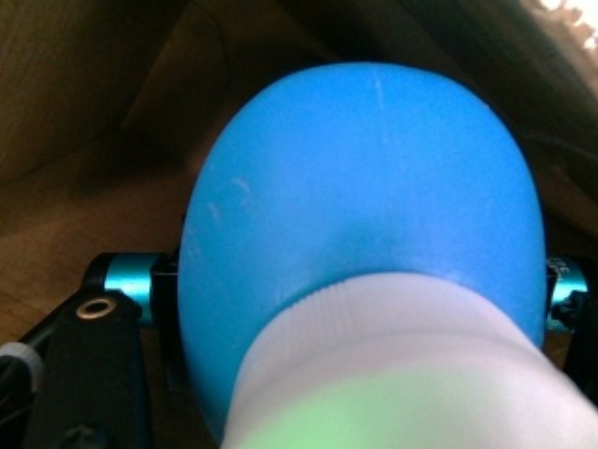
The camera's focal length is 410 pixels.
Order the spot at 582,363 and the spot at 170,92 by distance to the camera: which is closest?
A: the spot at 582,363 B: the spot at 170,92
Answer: A
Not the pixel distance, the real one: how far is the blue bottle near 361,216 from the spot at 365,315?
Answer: 1.9 cm
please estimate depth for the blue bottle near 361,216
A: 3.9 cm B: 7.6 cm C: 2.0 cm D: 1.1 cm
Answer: B
